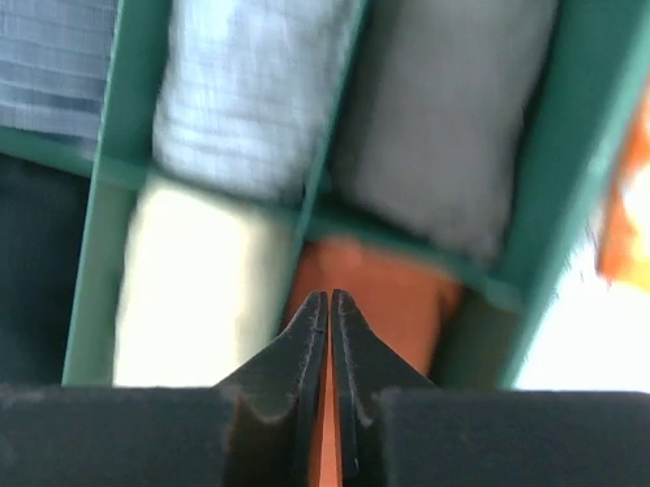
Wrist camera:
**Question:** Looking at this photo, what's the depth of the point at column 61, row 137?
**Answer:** ~14.5 cm

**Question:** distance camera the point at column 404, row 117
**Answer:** ~13.9 cm

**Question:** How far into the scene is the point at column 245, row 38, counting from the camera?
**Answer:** ~13.6 cm

